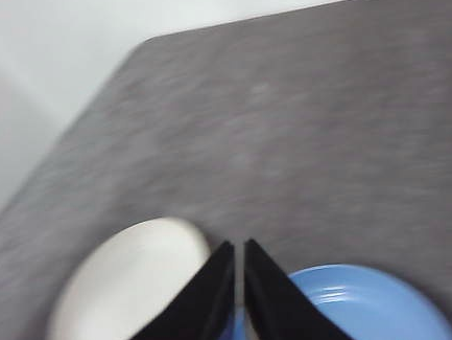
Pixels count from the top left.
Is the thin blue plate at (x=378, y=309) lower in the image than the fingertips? Yes.
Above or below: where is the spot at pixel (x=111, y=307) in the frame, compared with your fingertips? In the frame, the spot at pixel (x=111, y=307) is below the fingertips.
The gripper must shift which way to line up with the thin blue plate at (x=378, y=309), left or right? Hmm, right.
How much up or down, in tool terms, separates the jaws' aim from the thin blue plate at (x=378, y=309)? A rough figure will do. Around 19 cm down, I think.
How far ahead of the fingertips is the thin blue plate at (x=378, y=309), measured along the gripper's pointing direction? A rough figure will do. Approx. 21 cm.
